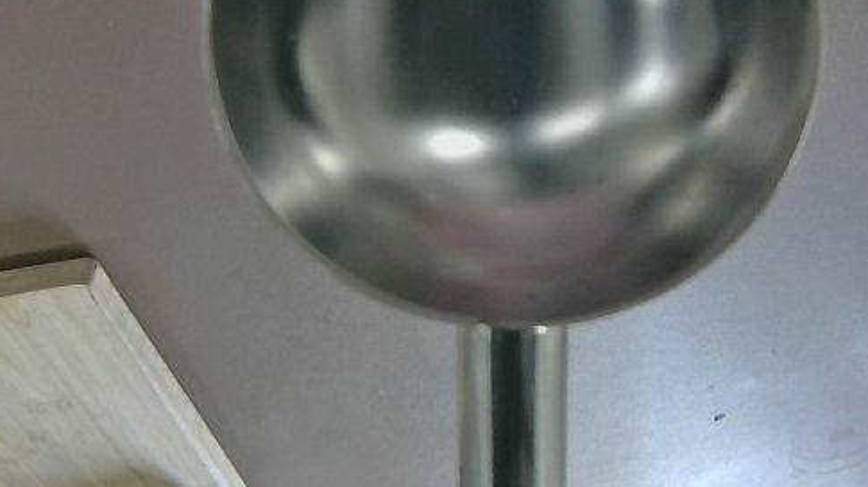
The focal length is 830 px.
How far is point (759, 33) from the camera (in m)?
0.125
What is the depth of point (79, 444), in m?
0.401
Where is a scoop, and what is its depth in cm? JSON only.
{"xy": [514, 24], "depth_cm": 11.5}
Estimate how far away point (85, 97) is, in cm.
29.0
